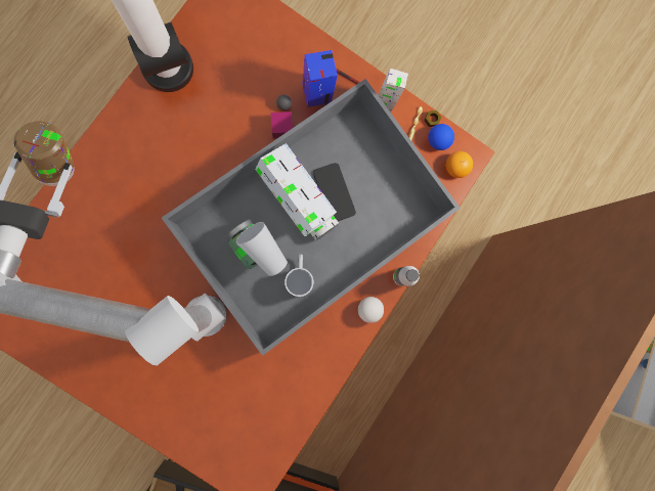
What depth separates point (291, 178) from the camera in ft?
4.366

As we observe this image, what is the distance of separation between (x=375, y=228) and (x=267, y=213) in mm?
284

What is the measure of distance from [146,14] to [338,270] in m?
0.733

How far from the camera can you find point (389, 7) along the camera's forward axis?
2290 mm

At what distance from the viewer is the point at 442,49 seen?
229.1cm

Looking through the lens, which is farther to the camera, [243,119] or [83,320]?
[243,119]

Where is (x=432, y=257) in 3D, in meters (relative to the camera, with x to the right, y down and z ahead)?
(0.417, 0.047, 2.218)

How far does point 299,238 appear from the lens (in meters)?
1.470

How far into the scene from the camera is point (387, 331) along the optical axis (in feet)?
7.159

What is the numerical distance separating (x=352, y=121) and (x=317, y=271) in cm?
41.3

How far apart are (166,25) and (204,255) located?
0.557m

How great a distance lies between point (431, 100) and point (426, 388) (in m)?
1.148

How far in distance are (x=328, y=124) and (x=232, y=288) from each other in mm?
500

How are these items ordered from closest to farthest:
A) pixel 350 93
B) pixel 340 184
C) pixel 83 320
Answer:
pixel 83 320 → pixel 350 93 → pixel 340 184

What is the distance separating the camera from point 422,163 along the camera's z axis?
139.3cm

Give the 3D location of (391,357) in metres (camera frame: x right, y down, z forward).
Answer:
(0.249, 0.435, 2.175)

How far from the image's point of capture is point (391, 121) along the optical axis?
139.6cm

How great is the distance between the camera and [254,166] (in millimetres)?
1422

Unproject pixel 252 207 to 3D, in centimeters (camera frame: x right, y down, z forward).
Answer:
(-19.4, -9.9, 146.8)

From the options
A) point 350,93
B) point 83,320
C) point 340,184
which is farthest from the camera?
point 340,184

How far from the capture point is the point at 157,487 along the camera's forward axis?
1.647m

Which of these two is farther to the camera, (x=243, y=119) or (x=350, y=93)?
(x=243, y=119)

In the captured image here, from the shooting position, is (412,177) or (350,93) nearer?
(350,93)
